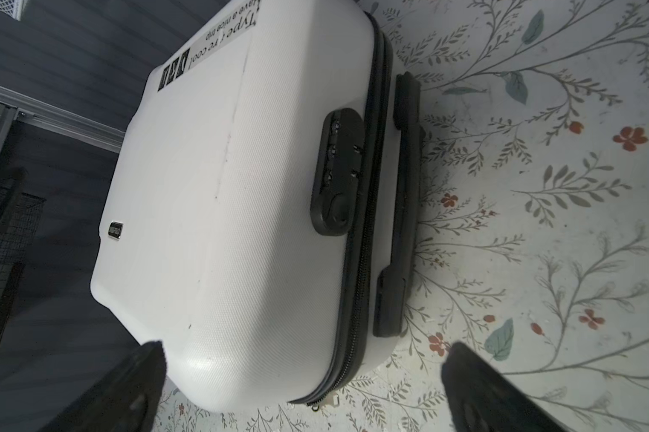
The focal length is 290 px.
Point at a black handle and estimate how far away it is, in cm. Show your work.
Location: (397, 275)
Edges: (389, 336), (414, 77)
Apparent span = √((414 - 389)² + (336 - 77)²) = 260 px
Physical span ≈ 20.4 cm
Depth = focal length · physical span / apparent span = 290 · 20.4 / 260 = 22.8 cm
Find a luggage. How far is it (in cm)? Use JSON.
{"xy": [258, 220], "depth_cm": 16.5}
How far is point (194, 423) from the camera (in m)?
0.49
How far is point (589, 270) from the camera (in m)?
0.21
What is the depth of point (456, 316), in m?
0.26
